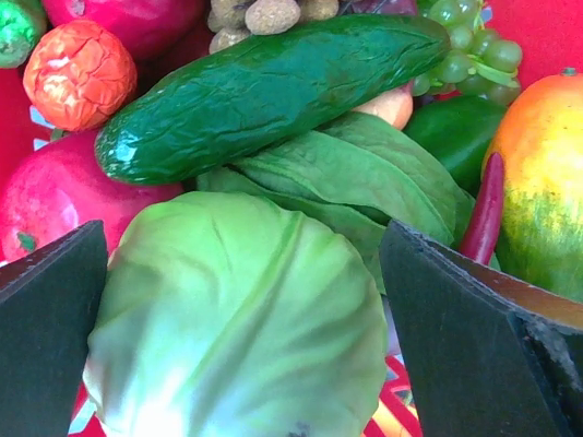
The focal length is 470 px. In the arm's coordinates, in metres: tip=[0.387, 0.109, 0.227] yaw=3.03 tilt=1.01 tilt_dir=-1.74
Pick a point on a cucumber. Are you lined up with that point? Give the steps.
Cucumber: at (269, 93)
Spot straight below the gripper: (243, 229)
Error right in the image ≈ 0.012 m
Error up in the image ≈ 0.053 m
Image right, in the arm's axes = (cos(yaw), sin(yaw)) = (cos(3.03), sin(3.03)) = (-0.994, 0.111)
Image up, in the arm's axes = (-sin(yaw), cos(yaw)) = (-0.111, -0.994)
Move = error right * image right + error up * image up = 0.012 * (-0.994, 0.111) + 0.053 * (-0.111, -0.994) = (-0.018, -0.051) m
Target = tip + move = (0.387, 0.109) + (-0.018, -0.051) = (0.369, 0.058) m
Distance to move = sqrt((-0.018)^2 + (-0.051)^2) = 0.054 m
Lined up (within 0.02 m)? 0.054 >= 0.02, so no
